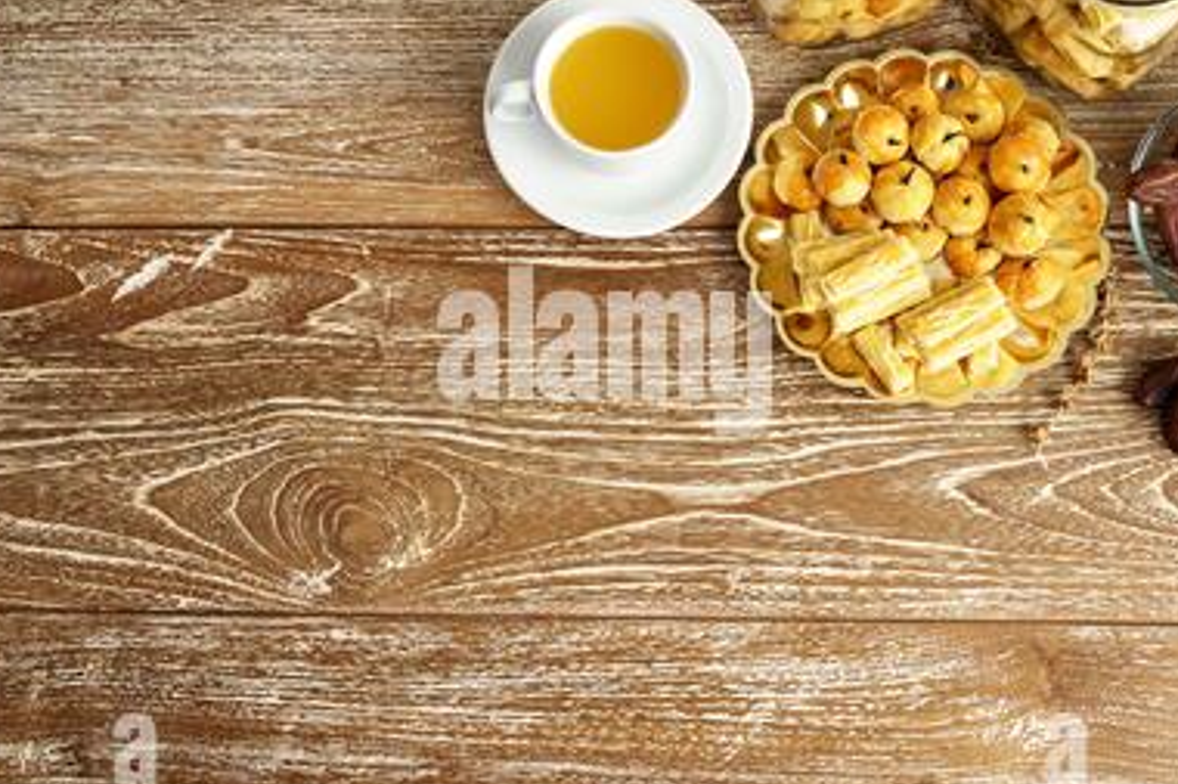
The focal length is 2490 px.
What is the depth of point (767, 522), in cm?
140.3
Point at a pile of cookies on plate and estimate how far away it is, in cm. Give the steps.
Pixel: (925, 227)
Edges: (754, 165), (1095, 292)
Apparent size = √((1095 - 754)² + (292 - 165)²) = 364 px
Real size ≈ 20.0 cm
Depth = focal length × real size / apparent size = 2490 × 20.0 / 364 = 136.8 cm
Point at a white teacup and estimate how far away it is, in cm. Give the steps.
Pixel: (540, 88)
Edges: (491, 100), (689, 79)
Apparent size = √((689 - 491)² + (100 - 79)²) = 199 px
Real size ≈ 10.8 cm
Depth = focal length × real size / apparent size = 2490 × 10.8 / 199 = 135.1 cm
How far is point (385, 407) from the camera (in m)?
1.414
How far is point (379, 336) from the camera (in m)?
1.416
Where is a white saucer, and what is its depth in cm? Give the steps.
Pixel: (671, 168)
Edges: (506, 181), (745, 69)
Apparent size = √((745 - 506)² + (181 - 69)²) = 264 px
Real size ≈ 14.7 cm
Depth = focal length × real size / apparent size = 2490 × 14.7 / 264 = 138.6 cm
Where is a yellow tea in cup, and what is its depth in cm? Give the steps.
Pixel: (618, 88)
Edges: (553, 100), (683, 79)
Apparent size = √((683 - 553)² + (100 - 79)²) = 132 px
Real size ≈ 7.3 cm
Depth = focal length × real size / apparent size = 2490 × 7.3 / 132 = 137.7 cm
